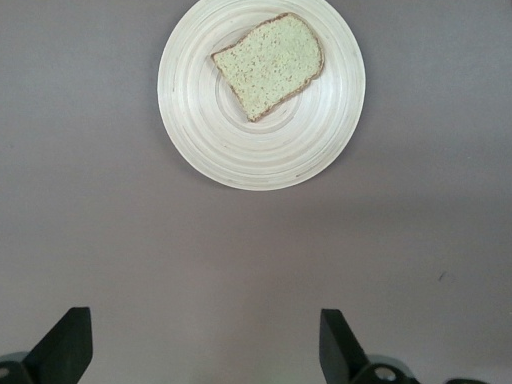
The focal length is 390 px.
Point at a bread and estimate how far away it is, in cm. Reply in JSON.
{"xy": [277, 58], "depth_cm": 55.9}
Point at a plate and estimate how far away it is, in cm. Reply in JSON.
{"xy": [277, 151], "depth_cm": 59.9}
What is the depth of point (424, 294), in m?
0.654
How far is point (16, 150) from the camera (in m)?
0.635
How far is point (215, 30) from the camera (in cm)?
56.7
